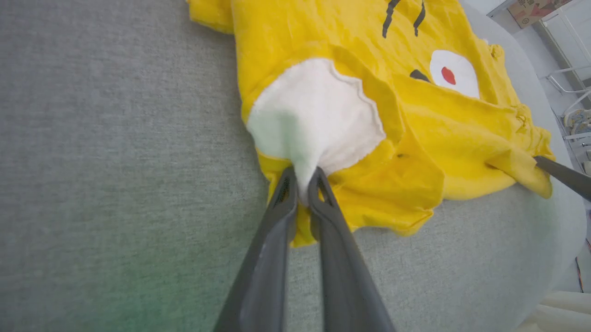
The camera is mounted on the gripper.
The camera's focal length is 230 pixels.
What is the distance between the camera and the point at 226,59? Give it in cm. No need to be exact. Number only.
12
What's the spatial distance between the point at 493,295 and the point at 456,109? Give it in cm. No need to be exact. Number only.
16
Estimate depth: the point at 528,29. Give it in cm. No need to be exact. Number only.
205
depth check: the point at 456,109 vs the point at 189,95, which is farther
point at 456,109
Need depth of the point at 259,241 from the camera. Give it in cm. No need to be exact. Number only.
7
How far from the camera would you say the point at 140,199 is? Give it in cm. No need to be exact. Number only.
9
